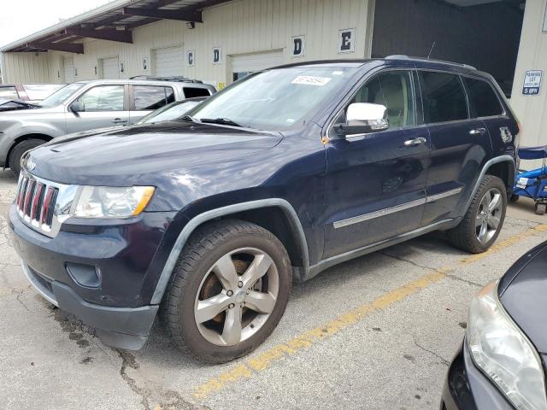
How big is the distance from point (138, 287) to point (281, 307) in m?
0.97

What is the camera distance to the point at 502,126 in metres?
4.58

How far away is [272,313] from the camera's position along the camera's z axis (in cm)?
280

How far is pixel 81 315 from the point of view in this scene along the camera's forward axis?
2.32 meters

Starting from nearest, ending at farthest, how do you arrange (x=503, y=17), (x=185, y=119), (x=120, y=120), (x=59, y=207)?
(x=59, y=207), (x=185, y=119), (x=120, y=120), (x=503, y=17)

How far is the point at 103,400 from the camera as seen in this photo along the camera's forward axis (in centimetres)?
234

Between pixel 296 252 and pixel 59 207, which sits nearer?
pixel 59 207

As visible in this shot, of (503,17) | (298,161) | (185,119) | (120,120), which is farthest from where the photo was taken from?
(503,17)

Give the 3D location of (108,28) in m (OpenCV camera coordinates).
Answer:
(-6.52, -6.99, 17.78)

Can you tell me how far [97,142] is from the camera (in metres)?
2.75

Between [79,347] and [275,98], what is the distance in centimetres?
216

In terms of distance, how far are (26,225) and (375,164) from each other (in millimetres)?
2303

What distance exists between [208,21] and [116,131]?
11.4 m

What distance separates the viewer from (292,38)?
10.7 meters

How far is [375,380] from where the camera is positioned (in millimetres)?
2562

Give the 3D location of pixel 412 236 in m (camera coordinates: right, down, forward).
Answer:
(1.20, 0.27, 3.86)

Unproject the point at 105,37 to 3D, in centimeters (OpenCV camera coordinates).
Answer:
(-672, -672, 1795)

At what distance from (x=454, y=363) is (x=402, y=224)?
6.71ft

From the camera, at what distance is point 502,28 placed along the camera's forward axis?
13.7 meters

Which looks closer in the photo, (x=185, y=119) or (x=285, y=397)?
(x=285, y=397)

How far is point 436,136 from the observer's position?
3775 mm

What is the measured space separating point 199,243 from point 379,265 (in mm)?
2371

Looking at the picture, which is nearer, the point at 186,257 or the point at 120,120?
the point at 186,257
